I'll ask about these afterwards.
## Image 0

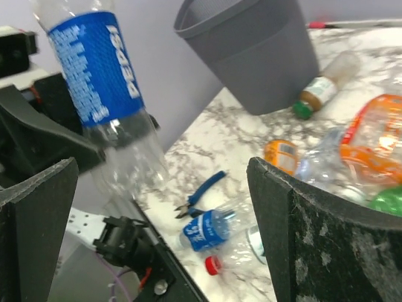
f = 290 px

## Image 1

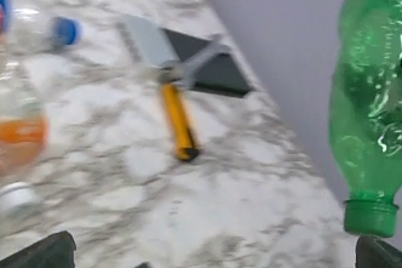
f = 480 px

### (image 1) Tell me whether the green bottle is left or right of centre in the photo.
Right

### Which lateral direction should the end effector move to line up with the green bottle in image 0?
Right

